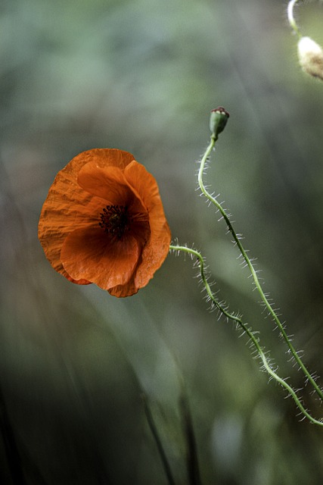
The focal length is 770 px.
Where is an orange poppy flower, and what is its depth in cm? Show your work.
Location: (105, 223)
Edge pixels: (88, 150), (122, 295)
Span in the image = √((122 - 88)² + (295 - 150)²) = 149 px
Physical span ≈ 5.6 cm
Distance = focal length × physical span / span in the image = 770 × 5.6 / 149 = 28.9 cm
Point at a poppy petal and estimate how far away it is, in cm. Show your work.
Location: (99, 257)
Edge pixels: (61, 250), (136, 264)
Span in the image = √((136 - 61)² + (264 - 250)²) = 76 px
Physical span ≈ 2.9 cm
Distance = focal length × physical span / span in the image = 770 × 2.9 / 76 = 29.4 cm
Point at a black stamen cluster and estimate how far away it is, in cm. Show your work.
Location: (114, 220)
Edge pixels: (114, 205), (116, 236)
Span in the image = √((116 - 114)² + (236 - 205)²) = 31 px
Physical span ≈ 1.2 cm
Distance = focal length × physical span / span in the image = 770 × 1.2 / 31 = 29.8 cm
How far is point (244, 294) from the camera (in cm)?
37.3
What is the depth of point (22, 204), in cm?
38.8
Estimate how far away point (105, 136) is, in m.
0.392
